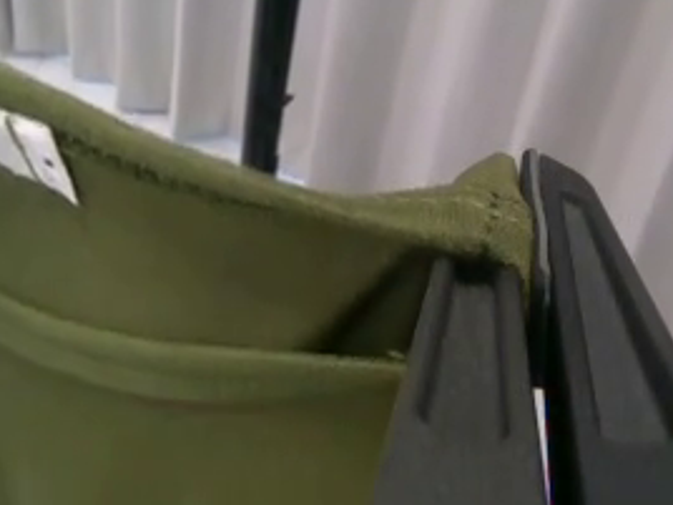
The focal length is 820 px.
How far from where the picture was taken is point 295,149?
1.734 metres

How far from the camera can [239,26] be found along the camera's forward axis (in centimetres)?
170.1

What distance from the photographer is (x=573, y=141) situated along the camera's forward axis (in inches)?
52.00

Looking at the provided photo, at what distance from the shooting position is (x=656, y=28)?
46.38 inches

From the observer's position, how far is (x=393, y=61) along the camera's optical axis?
150.8cm

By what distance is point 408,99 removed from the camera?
1.522 metres

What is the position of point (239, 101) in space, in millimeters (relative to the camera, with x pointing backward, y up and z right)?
(-1796, 328, -203)

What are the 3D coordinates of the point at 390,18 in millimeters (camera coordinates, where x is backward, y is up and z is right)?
(-1461, 425, 101)

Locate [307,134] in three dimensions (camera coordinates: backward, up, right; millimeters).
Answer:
(-1684, 242, -54)

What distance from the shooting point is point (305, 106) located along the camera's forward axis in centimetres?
165.9

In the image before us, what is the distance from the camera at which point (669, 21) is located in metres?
1.160

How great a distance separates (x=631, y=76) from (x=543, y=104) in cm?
15.0

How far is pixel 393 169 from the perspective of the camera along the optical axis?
1.611 metres
